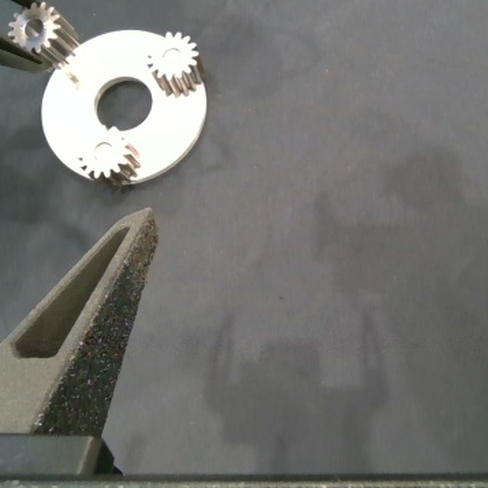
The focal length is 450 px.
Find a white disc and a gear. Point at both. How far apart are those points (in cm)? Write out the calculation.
White disc: at (110, 62), depth ≈ 37.3 cm
Gear: at (174, 62), depth ≈ 35.5 cm
Offset across the image ≈ 5.9 cm
Depth offset = 37.3 - 35.5 = 1.8 cm
Straight-line distance = sqrt(offset across the image^2 + depth offset^2) = sqrt(5.9^2 + 1.8^2) = 6.2 cm
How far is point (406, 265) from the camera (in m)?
0.348
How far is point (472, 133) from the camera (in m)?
0.368
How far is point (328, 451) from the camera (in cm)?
32.3
